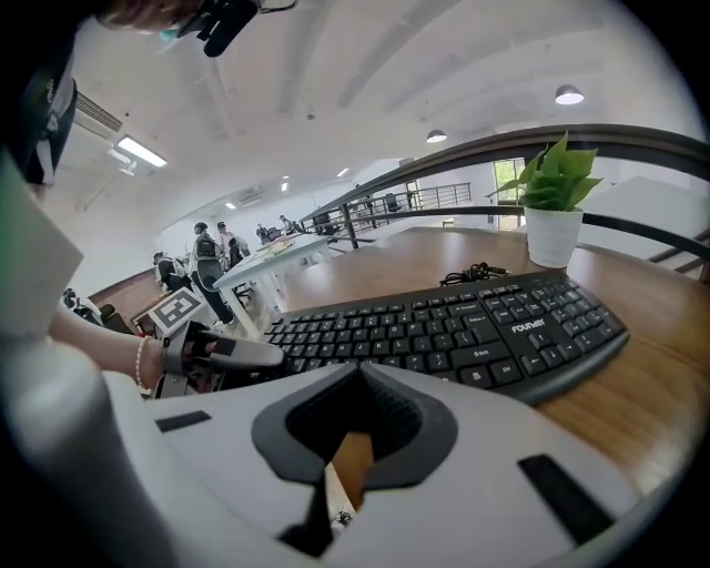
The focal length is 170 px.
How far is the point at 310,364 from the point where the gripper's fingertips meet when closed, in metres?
0.069

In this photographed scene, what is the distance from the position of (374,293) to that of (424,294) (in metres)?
0.099

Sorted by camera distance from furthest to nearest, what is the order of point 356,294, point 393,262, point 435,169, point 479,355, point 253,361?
point 435,169
point 393,262
point 356,294
point 253,361
point 479,355

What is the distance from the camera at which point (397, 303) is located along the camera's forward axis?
20.4cm

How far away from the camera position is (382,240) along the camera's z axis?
2.139 ft

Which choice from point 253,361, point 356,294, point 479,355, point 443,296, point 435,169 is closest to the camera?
point 479,355

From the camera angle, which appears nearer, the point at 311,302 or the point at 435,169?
the point at 311,302

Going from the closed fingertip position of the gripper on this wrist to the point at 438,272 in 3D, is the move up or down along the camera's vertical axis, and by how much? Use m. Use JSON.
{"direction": "up", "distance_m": 0.072}

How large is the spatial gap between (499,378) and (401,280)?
0.228 m

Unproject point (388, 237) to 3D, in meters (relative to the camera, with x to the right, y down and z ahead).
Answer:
(0.120, -0.180, 0.653)

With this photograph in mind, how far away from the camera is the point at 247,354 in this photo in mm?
149

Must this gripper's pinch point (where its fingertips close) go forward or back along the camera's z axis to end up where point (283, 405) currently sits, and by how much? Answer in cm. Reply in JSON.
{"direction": "back", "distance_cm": 5.0}

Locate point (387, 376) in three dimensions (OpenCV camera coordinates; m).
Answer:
(0.016, 0.052, 0.085)

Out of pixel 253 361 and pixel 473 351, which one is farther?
pixel 253 361

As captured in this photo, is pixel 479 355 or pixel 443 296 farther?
pixel 443 296

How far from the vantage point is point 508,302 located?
144 mm

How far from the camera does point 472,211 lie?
0.543 meters

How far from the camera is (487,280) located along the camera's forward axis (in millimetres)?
187

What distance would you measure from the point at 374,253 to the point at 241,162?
13.632ft

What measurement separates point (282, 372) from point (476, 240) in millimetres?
509

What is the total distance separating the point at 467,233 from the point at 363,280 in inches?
14.95

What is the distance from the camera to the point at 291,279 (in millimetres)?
498

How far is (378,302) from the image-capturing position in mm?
218

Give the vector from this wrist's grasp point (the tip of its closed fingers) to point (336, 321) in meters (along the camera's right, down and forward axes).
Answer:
(-0.021, -0.005, 0.101)

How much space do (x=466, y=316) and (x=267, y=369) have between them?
21.0 cm

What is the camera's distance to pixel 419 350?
13.6 cm

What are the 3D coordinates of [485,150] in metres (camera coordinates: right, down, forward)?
(0.389, -0.409, 0.361)
